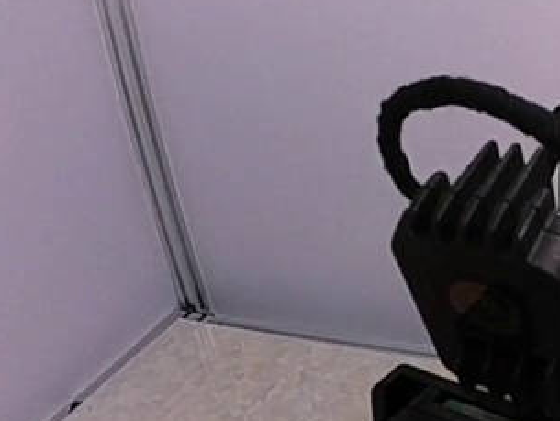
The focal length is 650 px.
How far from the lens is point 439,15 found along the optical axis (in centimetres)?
60.7

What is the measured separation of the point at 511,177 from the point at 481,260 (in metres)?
0.017

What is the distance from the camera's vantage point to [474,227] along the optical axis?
10.1cm

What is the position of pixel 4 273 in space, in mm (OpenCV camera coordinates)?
(-322, 66, 709)

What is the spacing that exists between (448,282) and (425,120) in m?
0.567

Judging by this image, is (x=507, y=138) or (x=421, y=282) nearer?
(x=421, y=282)

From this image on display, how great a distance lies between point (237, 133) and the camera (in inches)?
31.64

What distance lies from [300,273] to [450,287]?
73.3cm

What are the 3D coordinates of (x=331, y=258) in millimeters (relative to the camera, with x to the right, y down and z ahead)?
(64, 59, 804)

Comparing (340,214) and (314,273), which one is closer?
(340,214)

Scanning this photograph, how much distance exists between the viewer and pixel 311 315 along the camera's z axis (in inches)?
34.00

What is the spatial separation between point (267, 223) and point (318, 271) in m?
0.090

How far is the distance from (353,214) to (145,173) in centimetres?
30.8

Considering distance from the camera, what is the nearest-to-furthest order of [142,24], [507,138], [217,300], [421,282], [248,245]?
[421,282] < [507,138] < [142,24] < [248,245] < [217,300]

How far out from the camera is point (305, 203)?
0.792 metres

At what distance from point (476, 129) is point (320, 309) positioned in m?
0.341

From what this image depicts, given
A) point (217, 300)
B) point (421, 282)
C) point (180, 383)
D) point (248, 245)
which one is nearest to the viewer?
point (421, 282)

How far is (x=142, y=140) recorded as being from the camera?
87.2 centimetres

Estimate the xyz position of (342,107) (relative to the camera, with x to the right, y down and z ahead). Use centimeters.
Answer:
(6.7, -11.4, 70.9)

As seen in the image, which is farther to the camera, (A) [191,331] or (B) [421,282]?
(A) [191,331]

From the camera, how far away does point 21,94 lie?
0.721 m

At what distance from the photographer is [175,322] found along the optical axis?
0.880 metres

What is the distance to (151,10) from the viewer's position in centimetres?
80.1
